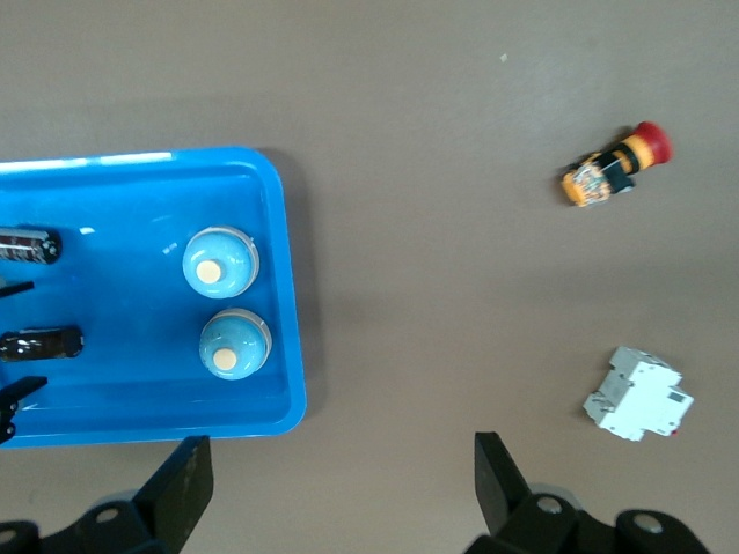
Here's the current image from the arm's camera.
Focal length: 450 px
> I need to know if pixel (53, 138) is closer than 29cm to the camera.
no
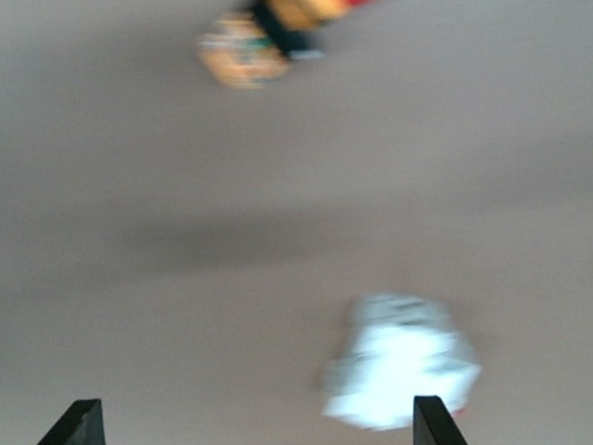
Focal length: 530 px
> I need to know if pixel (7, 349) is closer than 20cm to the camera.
no
